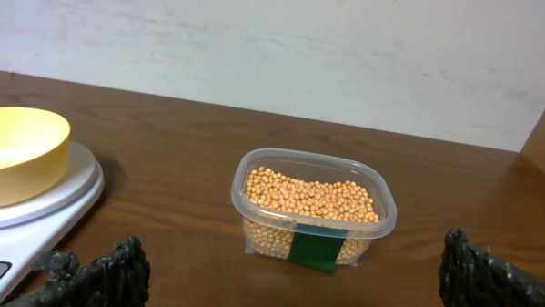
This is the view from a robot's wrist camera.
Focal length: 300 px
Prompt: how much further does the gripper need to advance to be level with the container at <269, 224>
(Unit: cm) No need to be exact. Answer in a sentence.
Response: The remaining forward travel before the fingers are even with the container at <269, 224> is 14 centimetres.

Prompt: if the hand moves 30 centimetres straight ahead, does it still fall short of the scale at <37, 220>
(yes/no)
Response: no

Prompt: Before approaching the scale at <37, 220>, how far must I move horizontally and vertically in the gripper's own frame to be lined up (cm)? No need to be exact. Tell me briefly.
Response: You'd move 23 centimetres left and 9 centimetres down.

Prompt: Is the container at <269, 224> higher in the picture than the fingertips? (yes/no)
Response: Yes.

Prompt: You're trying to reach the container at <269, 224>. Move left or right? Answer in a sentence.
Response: Compared with the jaws, the container at <269, 224> is off to the left.

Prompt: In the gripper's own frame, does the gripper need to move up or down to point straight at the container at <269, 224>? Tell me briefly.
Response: The gripper should go down.

